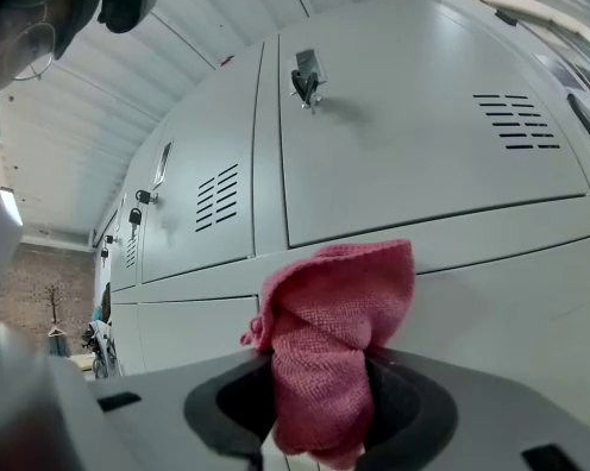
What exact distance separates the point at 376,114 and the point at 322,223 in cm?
10.1

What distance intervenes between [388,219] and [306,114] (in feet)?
0.42

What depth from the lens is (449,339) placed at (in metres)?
0.07

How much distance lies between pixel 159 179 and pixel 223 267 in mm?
266

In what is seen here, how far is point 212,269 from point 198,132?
23.0cm

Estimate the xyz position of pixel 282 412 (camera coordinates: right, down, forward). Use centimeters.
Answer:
(-1.0, 9.2, 6.9)

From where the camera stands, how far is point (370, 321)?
7.3 cm

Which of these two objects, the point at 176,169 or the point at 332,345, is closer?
the point at 332,345

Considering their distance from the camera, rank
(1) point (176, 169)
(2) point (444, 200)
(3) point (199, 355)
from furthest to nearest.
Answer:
(1) point (176, 169), (3) point (199, 355), (2) point (444, 200)

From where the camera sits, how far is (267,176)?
16.0cm

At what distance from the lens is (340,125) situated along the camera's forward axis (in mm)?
137

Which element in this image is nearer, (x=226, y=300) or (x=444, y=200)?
(x=444, y=200)

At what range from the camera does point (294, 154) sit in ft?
0.50

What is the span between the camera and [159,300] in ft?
0.70

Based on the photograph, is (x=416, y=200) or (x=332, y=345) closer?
(x=332, y=345)

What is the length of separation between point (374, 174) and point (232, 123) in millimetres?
197

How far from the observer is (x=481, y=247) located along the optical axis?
0.237 ft

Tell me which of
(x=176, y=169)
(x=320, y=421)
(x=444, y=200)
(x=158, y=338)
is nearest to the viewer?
(x=320, y=421)

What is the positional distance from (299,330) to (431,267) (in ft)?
0.27

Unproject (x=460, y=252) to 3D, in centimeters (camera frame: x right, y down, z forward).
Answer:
(9.5, 0.7, 7.8)

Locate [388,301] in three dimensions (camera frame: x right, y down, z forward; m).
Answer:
(0.045, 0.031, 0.075)

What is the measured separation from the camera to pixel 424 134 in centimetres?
10.4

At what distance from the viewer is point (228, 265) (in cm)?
15.7
